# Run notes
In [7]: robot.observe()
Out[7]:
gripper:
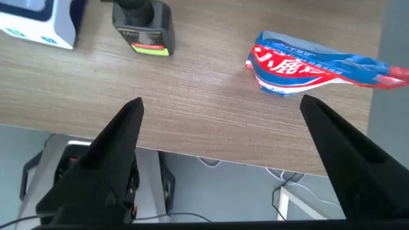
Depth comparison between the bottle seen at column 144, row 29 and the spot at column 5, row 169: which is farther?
the spot at column 5, row 169

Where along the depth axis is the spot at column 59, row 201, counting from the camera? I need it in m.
0.063 m

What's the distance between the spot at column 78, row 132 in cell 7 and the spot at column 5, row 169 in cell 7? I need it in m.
1.018 m

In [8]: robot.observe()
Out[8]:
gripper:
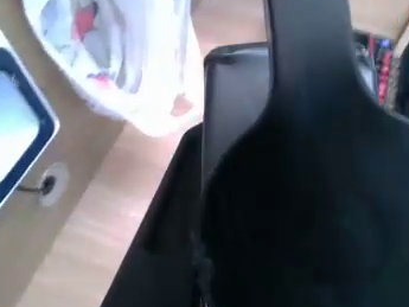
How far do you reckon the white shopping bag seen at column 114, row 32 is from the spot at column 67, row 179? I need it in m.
0.199 m

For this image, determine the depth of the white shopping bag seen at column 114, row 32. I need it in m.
0.498 m

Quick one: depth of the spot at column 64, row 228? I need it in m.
0.540 m

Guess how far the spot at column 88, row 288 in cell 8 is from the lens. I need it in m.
0.498 m

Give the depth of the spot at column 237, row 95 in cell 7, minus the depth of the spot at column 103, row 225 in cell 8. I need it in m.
-0.192 m

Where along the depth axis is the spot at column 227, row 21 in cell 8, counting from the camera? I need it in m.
0.752 m

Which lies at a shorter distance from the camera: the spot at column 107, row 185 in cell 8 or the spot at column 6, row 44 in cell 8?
the spot at column 6, row 44 in cell 8

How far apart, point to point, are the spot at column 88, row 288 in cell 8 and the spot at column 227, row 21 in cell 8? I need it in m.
0.532 m

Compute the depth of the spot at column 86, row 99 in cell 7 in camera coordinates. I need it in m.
0.322 m

